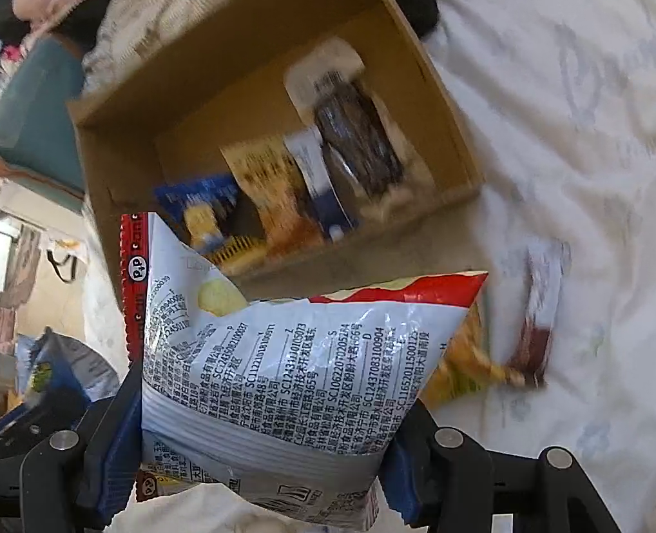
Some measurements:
Prompt: Camera distance of the surface at column 400, row 439 in centimetres? A rough figure will do. Spell it out.
Response: eight centimetres

Prompt: What's the distance to the surface at column 8, row 16 from the camera position in centimetres? A rough figure will do. Spell it out.
Response: sixty-one centimetres

Prompt: If you measured straight from the surface at column 458, row 419 to the surface at column 333, row 67 with a ruler, what would you get in centimetres? A rough figure will do. Spell it out.
Response: twenty-seven centimetres

